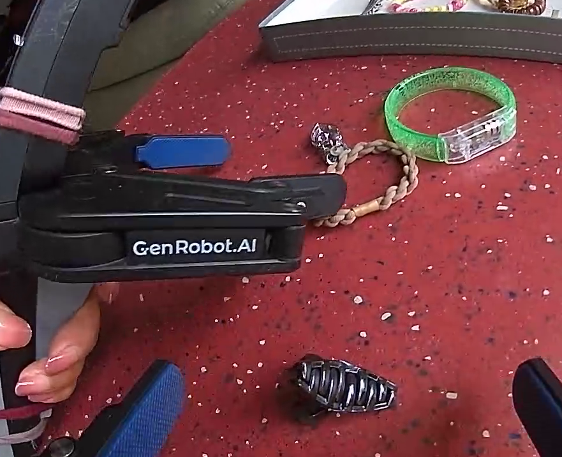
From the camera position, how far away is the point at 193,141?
0.22 meters

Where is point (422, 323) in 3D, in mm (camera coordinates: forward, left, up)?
(142, -54, -37)

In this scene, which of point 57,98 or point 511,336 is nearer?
point 57,98

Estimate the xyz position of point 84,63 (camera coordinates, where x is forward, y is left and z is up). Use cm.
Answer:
(9.2, 5.6, 4.5)

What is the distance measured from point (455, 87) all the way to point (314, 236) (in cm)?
13.3

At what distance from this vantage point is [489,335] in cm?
12.7

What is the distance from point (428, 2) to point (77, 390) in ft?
1.33

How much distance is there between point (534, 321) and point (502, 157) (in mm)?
90

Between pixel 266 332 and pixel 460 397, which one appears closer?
pixel 460 397

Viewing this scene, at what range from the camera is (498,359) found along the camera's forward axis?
121mm

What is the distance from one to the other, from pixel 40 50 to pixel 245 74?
0.883ft

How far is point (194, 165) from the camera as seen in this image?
0.752 ft

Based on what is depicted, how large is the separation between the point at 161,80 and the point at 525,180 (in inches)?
15.47

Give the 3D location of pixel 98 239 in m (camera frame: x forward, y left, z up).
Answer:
(0.100, 0.051, -0.002)

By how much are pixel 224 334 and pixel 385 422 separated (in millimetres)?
83

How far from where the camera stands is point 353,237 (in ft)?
0.59

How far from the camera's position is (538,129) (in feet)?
0.58

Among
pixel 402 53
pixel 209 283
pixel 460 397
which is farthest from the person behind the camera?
pixel 402 53

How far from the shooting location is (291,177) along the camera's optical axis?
0.15 m

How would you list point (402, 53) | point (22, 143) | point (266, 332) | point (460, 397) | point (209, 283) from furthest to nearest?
point (402, 53)
point (209, 283)
point (266, 332)
point (460, 397)
point (22, 143)

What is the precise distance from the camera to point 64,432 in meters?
0.18

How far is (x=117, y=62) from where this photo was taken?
1.15 meters

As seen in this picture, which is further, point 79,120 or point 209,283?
point 209,283
